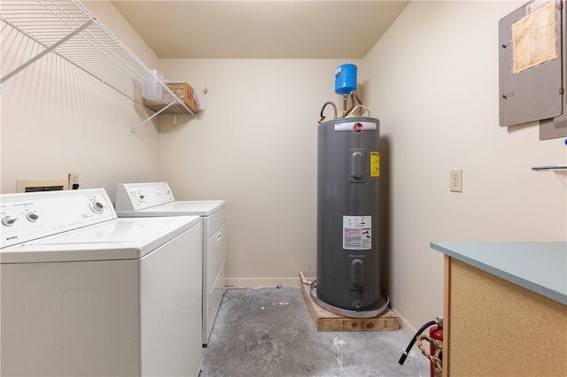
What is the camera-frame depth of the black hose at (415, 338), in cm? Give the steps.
Opposite edges: (437, 317), (398, 361)
True span across the line of sight: about 24.9 cm
Span in the image = sqrt((437 - 398)^2 + (361 - 317)^2) = 59 px
Focal length: about 220 px
Distance from the camera = focal length * true span / span in the image = 220 * 24.9 / 59 = 92.8 cm
